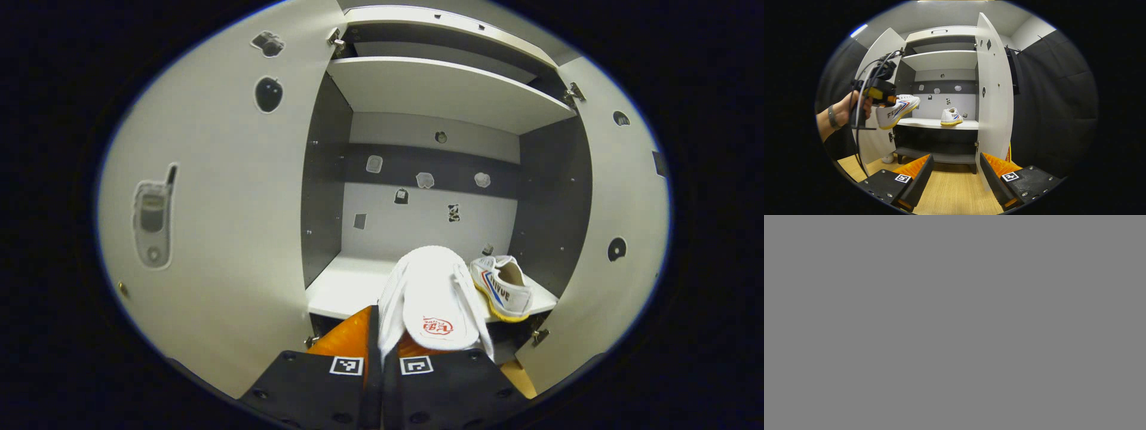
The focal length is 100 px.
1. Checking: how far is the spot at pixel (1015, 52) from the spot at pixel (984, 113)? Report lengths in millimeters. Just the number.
1221
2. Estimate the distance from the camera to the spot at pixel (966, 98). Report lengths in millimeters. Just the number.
692
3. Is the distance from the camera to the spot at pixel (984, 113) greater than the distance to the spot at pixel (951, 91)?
no
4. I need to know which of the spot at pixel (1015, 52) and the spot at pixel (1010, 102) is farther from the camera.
spot at pixel (1015, 52)
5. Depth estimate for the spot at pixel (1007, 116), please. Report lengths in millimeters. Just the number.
160
